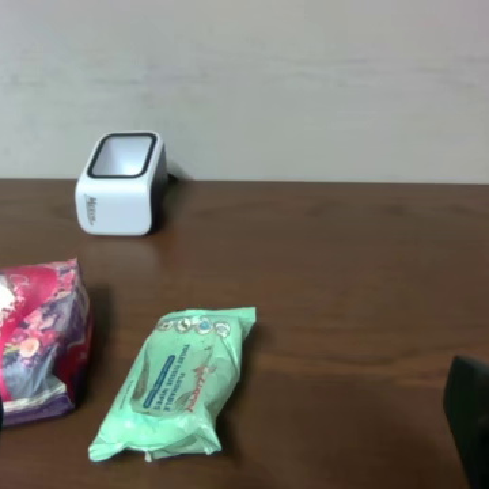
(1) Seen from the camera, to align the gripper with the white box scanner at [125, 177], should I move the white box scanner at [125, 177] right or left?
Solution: right
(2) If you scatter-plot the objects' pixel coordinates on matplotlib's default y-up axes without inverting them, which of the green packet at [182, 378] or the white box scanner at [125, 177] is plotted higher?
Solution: the green packet
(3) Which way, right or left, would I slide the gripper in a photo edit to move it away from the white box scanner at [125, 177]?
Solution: right
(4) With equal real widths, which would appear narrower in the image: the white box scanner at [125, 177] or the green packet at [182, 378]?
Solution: the white box scanner
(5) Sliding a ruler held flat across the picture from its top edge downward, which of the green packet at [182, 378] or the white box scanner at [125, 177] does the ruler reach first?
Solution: the white box scanner
